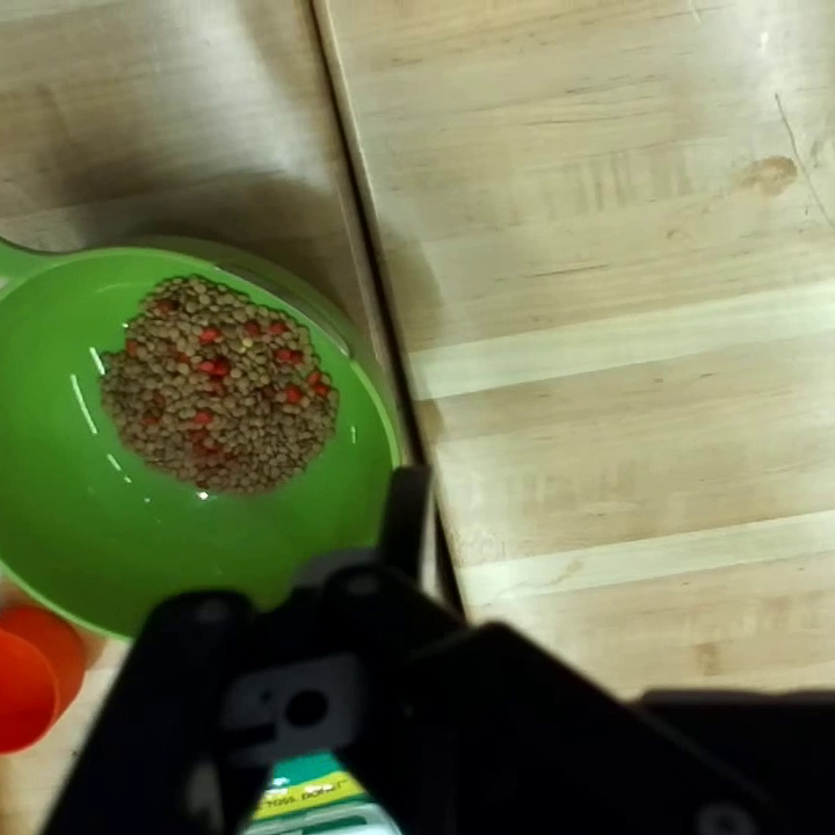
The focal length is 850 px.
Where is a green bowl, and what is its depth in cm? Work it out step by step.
Pixel: (104, 535)
Opposite edges: (104, 631), (141, 246)
Size in the image = sqrt((141 - 104)^2 + (631 - 246)^2) = 387 px
True size: about 17.1 cm
Depth = focal length * true size / size in the image = 850 * 17.1 / 387 = 37.6 cm
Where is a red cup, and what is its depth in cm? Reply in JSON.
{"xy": [1, 676], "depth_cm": 47.8}
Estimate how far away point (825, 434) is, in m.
0.449
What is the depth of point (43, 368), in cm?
37.9
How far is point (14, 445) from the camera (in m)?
0.374
